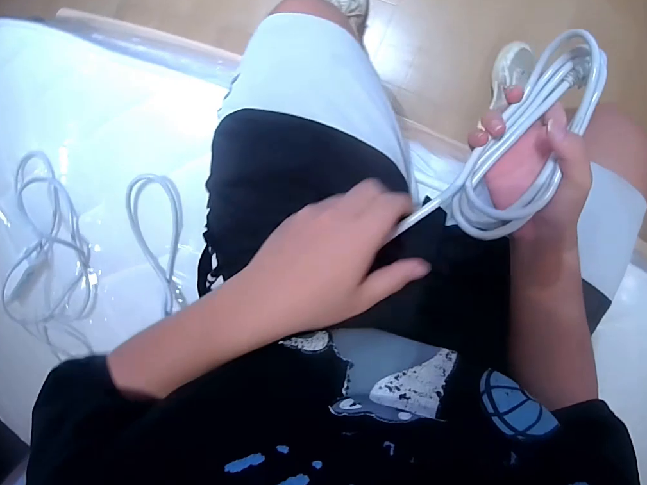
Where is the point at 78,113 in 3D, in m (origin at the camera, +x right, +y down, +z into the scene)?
(-0.381, -0.189, 0.496)

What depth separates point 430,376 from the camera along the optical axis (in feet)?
0.982

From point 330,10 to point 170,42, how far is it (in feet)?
1.134

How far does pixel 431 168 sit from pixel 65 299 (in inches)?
25.48

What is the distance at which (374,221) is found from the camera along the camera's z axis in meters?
0.274

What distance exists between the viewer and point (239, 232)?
0.364 m

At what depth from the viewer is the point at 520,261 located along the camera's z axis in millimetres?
310

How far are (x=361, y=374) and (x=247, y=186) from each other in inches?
7.31

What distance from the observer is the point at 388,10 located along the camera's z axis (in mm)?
807

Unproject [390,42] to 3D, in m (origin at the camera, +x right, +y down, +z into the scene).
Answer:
(0.149, -0.471, 0.836)

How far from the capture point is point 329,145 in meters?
0.352

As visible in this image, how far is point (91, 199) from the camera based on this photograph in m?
0.521

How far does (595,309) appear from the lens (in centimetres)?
35.0

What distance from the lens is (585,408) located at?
30.1cm

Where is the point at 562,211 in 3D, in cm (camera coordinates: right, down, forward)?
(18.4, -2.2, 26.4)

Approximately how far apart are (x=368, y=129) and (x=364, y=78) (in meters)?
0.055

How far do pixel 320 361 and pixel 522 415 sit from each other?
0.572 feet

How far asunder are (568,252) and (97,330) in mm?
706
